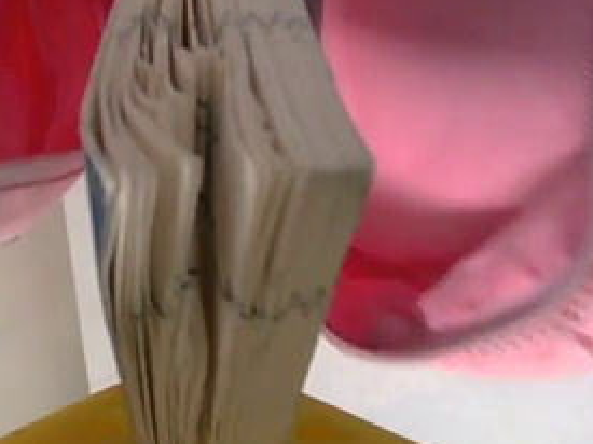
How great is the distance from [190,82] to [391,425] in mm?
326

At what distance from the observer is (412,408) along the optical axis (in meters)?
0.353

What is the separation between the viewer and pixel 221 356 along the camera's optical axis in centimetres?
6.2

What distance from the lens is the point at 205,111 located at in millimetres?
61

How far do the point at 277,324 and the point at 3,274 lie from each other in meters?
0.725

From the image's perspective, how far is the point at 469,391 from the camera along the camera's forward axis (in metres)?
0.324

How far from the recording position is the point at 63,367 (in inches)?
30.35

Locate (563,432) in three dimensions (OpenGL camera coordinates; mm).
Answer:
(84, -66, -289)

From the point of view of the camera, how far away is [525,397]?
0.985ft

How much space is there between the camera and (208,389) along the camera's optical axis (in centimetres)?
6.4

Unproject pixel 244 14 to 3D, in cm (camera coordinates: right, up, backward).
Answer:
(-0.4, 1.6, -6.3)

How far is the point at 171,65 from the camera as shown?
2.43 inches

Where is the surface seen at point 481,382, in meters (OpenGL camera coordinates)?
(0.065, -0.056, -0.317)

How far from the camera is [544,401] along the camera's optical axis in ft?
0.961

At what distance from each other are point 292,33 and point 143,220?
0.059 ft
